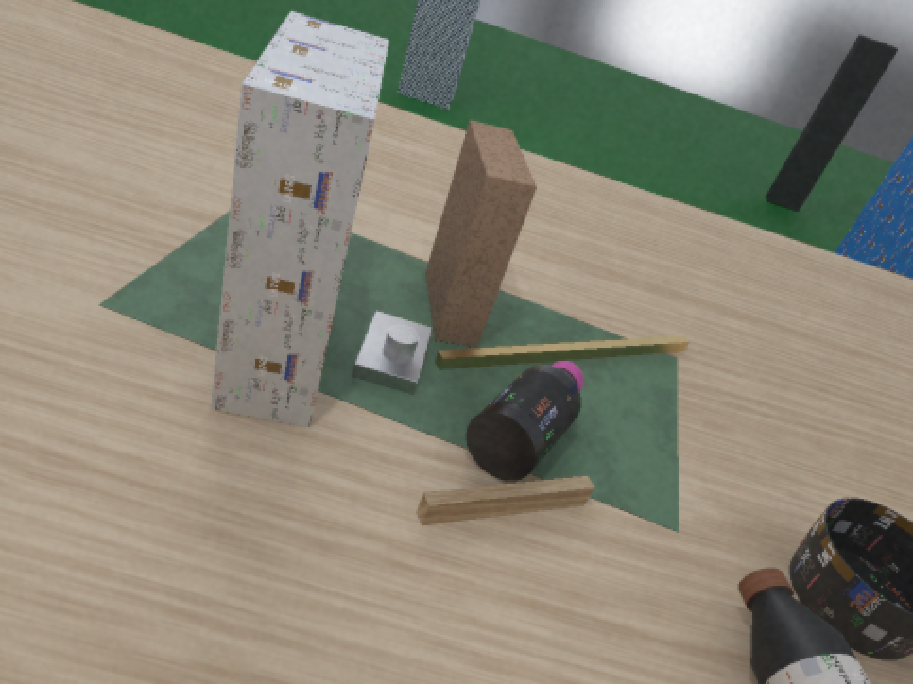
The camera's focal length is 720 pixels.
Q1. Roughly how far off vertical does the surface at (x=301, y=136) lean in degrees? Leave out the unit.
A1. 0

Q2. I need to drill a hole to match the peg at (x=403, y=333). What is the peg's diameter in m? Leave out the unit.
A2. 0.025

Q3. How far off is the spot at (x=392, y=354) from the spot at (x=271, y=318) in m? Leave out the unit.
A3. 0.131

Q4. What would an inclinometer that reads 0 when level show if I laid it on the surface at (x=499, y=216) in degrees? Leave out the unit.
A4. 90

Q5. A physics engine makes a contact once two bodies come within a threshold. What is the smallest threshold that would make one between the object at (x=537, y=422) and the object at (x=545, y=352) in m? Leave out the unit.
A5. 0.040

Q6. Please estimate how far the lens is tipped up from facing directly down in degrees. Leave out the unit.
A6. 56

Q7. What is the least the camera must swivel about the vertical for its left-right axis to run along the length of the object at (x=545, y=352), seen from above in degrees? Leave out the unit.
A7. 25

